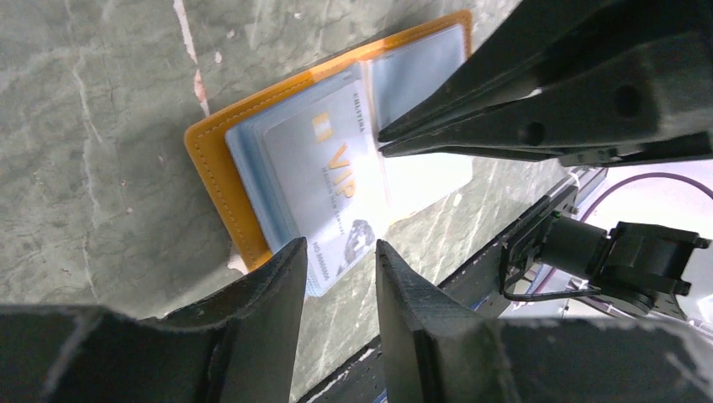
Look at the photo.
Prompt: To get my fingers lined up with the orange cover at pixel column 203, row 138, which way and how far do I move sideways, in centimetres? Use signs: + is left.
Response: 4.6

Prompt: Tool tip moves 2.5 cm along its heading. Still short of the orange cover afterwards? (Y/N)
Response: N

